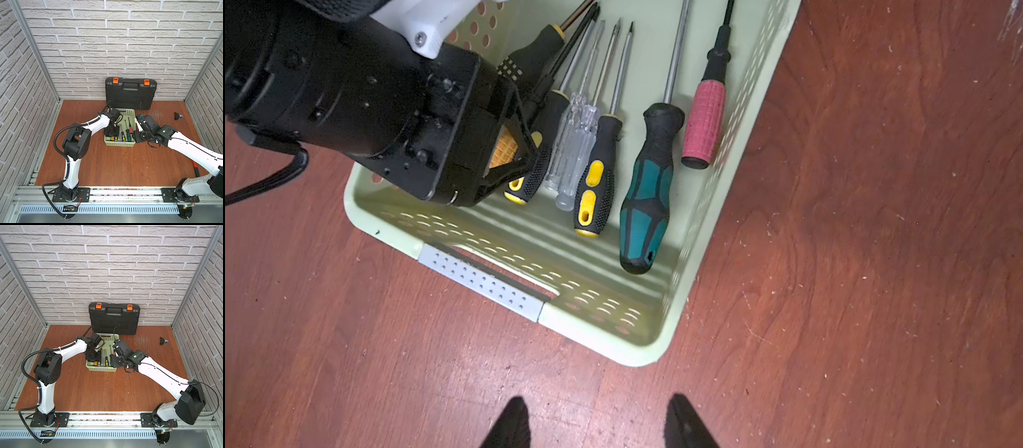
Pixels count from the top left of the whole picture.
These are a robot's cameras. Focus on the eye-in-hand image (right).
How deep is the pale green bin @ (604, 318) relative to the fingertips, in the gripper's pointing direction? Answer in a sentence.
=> The gripper's remaining advance to be level with the pale green bin @ (604, 318) is 8.8 cm.
